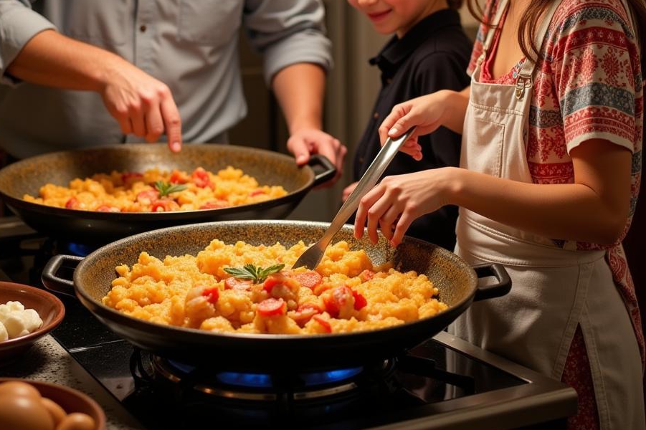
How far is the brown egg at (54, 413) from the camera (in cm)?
97.0
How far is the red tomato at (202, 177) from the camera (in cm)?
190.1
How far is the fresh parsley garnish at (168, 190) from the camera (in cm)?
178.7
